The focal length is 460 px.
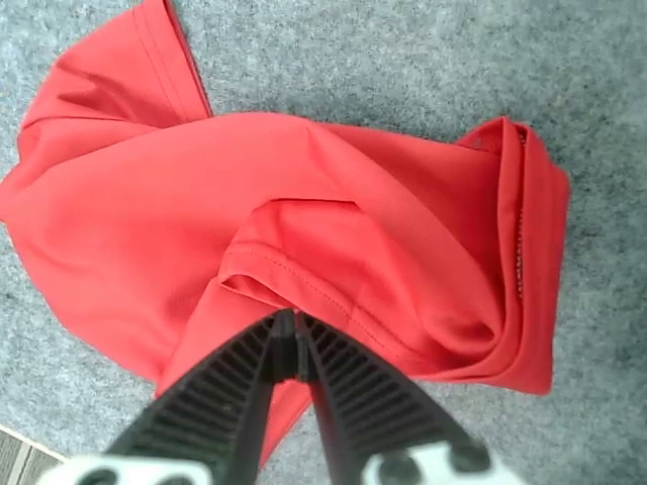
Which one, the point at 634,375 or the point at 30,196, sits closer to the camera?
the point at 30,196

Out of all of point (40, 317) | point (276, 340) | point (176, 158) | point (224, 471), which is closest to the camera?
point (224, 471)

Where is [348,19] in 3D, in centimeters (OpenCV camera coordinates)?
(1.2, -10.5, 21.4)

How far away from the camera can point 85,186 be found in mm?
190

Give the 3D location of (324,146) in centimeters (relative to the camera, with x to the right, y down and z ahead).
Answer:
(0.1, -3.7, 17.1)

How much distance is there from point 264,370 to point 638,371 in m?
0.209

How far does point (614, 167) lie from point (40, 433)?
0.338 meters

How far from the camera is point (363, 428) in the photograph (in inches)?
3.44

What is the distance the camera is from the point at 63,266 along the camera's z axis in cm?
19.9

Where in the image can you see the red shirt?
[153,212]

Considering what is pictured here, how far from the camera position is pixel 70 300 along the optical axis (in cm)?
20.3

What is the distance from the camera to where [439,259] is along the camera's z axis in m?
0.166

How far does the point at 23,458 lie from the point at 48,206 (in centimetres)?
17.5

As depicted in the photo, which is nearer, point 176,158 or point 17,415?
point 176,158

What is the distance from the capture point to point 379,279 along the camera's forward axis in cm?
20.0

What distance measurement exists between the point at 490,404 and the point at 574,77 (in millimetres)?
163

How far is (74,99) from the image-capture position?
0.205m

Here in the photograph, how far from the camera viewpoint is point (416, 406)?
92mm
